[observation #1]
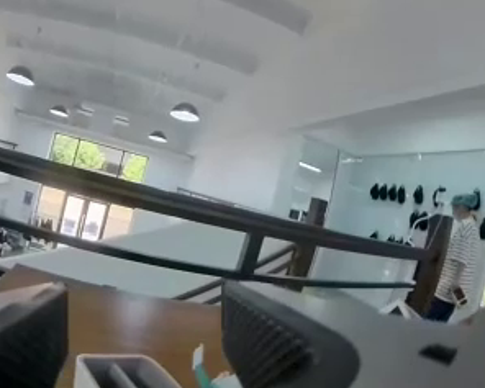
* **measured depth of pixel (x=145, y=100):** 5.80 metres
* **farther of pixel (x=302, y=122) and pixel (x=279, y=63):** Pixel (x=279, y=63)
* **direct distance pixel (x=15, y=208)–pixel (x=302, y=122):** 7.64 metres
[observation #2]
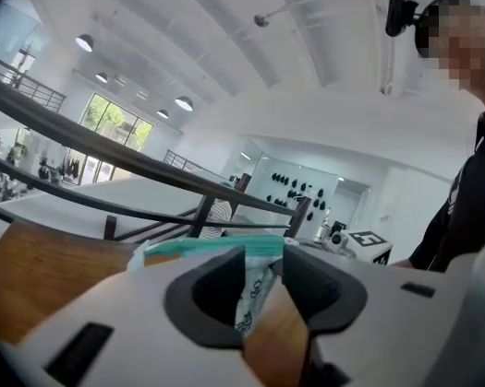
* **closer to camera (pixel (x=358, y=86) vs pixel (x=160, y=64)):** Pixel (x=358, y=86)
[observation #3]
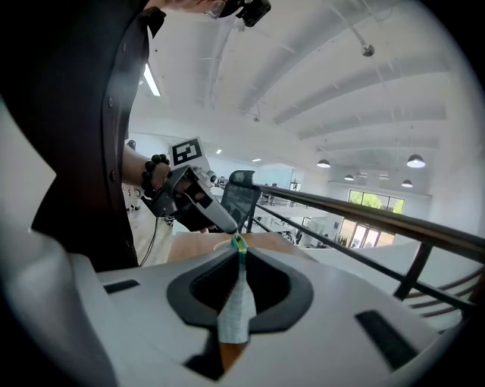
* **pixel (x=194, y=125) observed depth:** 3.76 metres
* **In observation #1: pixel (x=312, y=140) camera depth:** 4.44 metres
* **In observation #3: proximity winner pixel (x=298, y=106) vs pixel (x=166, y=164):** Pixel (x=166, y=164)
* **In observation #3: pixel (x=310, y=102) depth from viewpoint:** 2.65 metres
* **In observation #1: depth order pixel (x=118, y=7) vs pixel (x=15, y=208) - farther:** Pixel (x=15, y=208)
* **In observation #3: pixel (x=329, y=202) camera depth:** 0.55 metres
